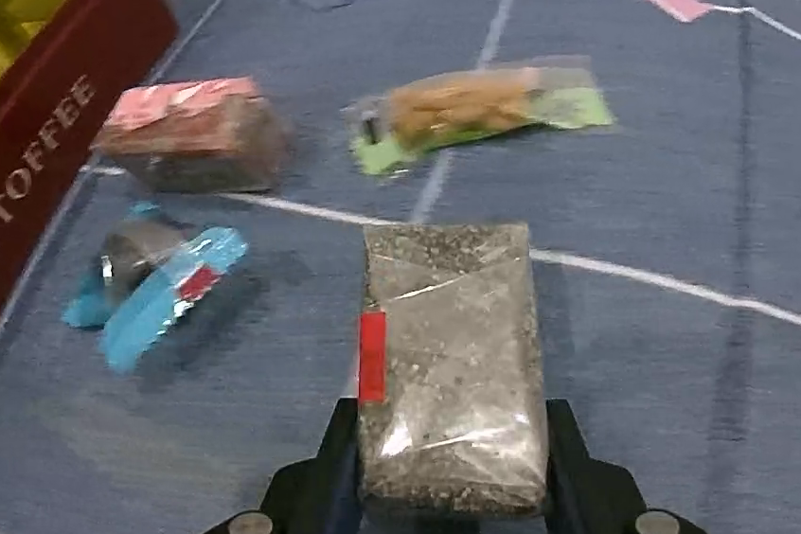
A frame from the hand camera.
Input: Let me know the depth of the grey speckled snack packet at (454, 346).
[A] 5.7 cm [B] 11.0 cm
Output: B
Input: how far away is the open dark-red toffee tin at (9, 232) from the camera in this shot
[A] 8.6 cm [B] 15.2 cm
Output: B
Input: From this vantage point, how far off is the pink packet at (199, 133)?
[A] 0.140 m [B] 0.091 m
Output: A
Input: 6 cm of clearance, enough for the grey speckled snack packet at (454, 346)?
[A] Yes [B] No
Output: A
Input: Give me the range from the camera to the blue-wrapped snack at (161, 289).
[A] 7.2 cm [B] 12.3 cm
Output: B
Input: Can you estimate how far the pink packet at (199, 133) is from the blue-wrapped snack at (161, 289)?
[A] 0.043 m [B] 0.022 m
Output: A
